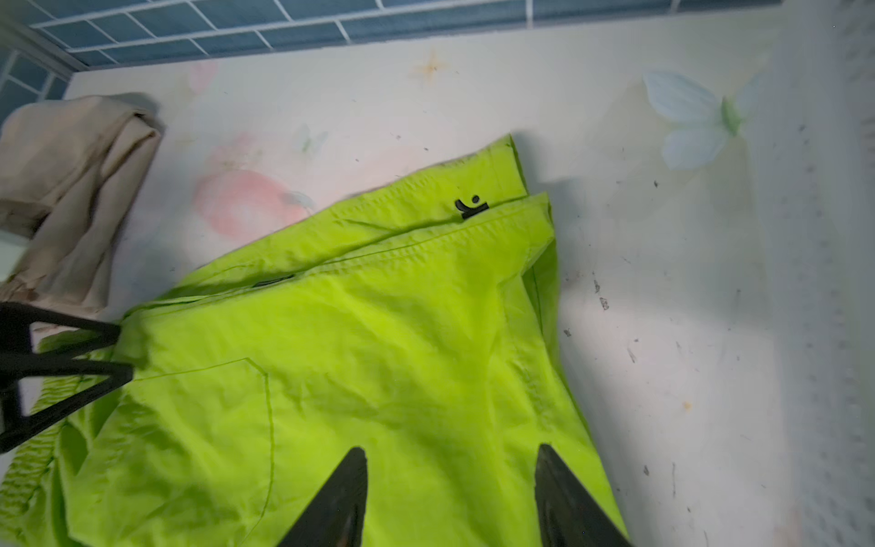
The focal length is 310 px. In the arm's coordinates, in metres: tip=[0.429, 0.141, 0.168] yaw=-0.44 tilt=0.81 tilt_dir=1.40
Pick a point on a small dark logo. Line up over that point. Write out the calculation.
Small dark logo: at (470, 207)
Where the gripper would land: (489, 420)
Gap right in the image ≈ -0.006 m
Gap up in the image ≈ 0.150 m
Image right, in the arm's axes = (cos(yaw), sin(yaw)) = (cos(-0.44), sin(-0.44)) = (0.905, -0.426)
Image up, in the arm's axes = (-sin(yaw), cos(yaw)) = (0.426, 0.905)
Move = gap right * image right + gap up * image up = -0.006 * (0.905, -0.426) + 0.150 * (0.426, 0.905) = (0.058, 0.138) m
Goal = tip + move = (0.429, 0.141) + (0.058, 0.138) = (0.487, 0.279) m
Distance to move = sqrt(0.058^2 + 0.138^2) = 0.150 m
Lined up already (within 0.02 m)? 0.150 >= 0.02, so no
